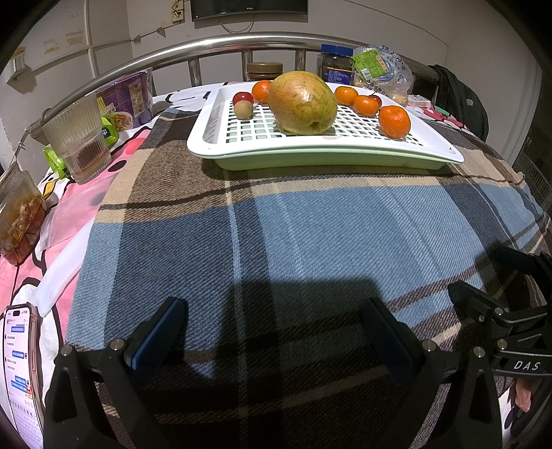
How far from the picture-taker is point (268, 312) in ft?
0.358

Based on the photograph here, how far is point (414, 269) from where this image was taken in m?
0.123

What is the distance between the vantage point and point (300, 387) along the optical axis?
0.084m

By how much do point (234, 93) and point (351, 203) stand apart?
28.5 cm

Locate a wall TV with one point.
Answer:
(248,8)

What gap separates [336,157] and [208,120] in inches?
5.22

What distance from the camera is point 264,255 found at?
0.131m

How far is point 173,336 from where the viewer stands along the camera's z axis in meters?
0.088

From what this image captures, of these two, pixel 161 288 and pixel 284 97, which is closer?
pixel 161 288

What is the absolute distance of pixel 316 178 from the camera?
17.7 cm

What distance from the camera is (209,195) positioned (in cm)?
16.3

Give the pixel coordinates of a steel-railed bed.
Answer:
[206,45]

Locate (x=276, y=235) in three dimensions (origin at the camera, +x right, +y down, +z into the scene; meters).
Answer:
(0.003, -0.002, 0.141)

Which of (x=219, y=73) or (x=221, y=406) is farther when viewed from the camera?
(x=219, y=73)

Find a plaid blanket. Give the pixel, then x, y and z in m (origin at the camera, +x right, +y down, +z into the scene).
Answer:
(310, 225), at (0.026, -0.009, 0.146)

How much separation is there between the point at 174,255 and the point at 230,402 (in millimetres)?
96

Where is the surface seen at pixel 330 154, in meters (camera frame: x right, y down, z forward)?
(0.048, -0.070, 0.164)

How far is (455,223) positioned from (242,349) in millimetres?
212

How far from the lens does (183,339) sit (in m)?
0.097

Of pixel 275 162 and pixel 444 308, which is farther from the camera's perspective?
pixel 275 162
